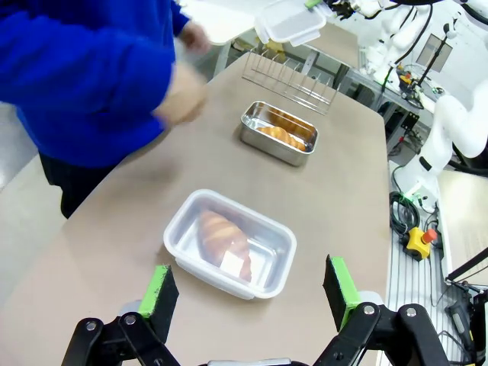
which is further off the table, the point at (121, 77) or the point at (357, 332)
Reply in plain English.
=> The point at (357, 332) is higher.
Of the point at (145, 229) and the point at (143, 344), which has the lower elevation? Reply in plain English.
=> It's the point at (145, 229).
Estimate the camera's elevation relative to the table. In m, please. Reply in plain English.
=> It's 0.421 m up.
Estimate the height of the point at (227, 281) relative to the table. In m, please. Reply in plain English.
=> Its height is 0.052 m.
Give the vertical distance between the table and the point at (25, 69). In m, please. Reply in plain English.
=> Its height is 0.267 m.
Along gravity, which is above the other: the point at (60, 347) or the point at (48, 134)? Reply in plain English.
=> It's the point at (48, 134).
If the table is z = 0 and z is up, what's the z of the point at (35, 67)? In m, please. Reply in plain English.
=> It's 0.267 m up.
